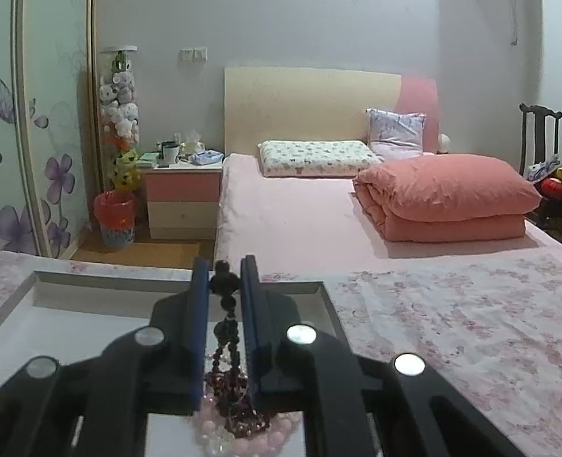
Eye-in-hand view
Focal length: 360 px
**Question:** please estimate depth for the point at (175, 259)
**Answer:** Approx. 75.3 inches.

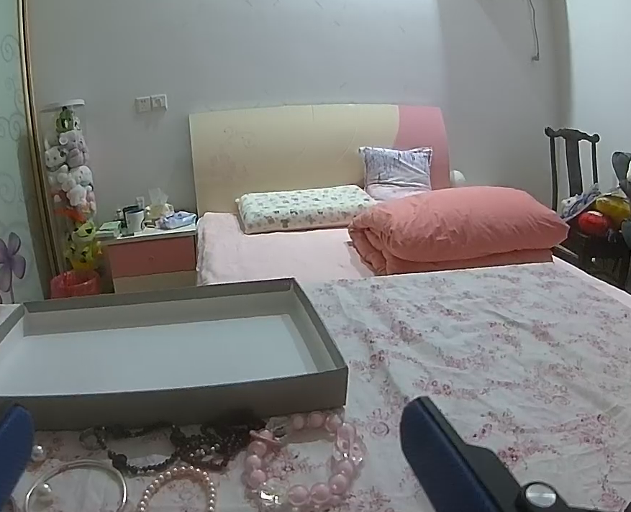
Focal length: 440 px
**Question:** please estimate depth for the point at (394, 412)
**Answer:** Approx. 12.7 inches.

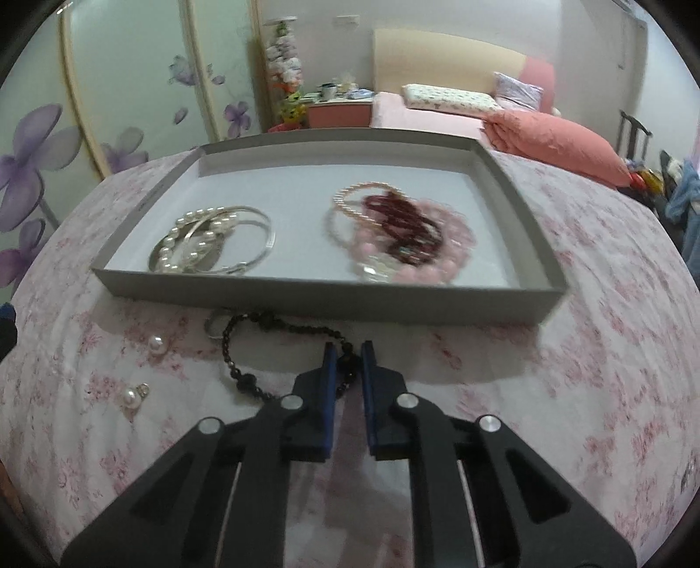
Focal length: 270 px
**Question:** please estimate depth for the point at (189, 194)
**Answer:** Approx. 9.9 inches.

